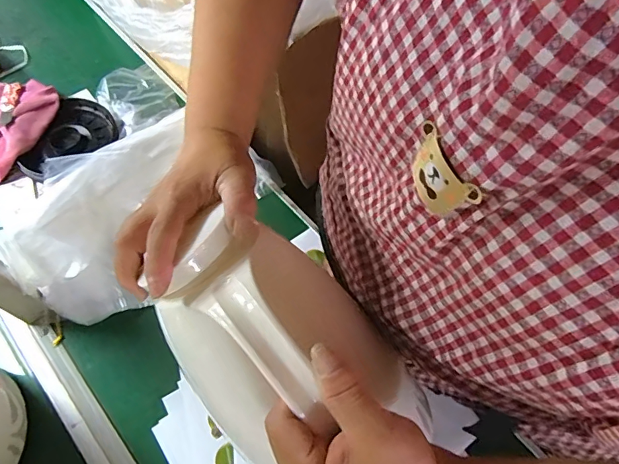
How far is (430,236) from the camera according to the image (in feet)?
0.86

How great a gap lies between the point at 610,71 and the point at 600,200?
0.184 ft

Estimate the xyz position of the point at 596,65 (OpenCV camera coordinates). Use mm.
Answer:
(93, -54, 160)

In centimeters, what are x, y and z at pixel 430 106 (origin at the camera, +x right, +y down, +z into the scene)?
(6.1, -6.5, 24.1)

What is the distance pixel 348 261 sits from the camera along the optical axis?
379mm

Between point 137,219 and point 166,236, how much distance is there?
3.9cm

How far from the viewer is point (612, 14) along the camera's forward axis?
149mm

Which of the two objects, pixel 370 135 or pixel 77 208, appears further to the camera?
pixel 77 208

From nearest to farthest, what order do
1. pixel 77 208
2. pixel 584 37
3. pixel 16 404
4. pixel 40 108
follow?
pixel 584 37 < pixel 16 404 < pixel 77 208 < pixel 40 108

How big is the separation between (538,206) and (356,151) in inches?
5.98

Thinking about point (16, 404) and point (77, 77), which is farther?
point (77, 77)

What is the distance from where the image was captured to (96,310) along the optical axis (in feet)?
1.68

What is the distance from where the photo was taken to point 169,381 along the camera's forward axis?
19.20 inches

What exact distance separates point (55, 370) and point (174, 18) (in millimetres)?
429

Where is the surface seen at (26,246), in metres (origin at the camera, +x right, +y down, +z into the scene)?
(-0.306, 0.015, 0.454)

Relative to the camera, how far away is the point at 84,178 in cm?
52.4

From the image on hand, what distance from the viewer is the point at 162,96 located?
67.4 centimetres

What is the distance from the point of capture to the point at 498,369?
26.3cm

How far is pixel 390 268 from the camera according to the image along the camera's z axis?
0.34m

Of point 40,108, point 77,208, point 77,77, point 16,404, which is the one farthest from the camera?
point 77,77

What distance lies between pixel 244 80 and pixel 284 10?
0.229 ft

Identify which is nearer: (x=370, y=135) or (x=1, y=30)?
(x=370, y=135)

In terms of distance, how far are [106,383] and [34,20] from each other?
680 mm
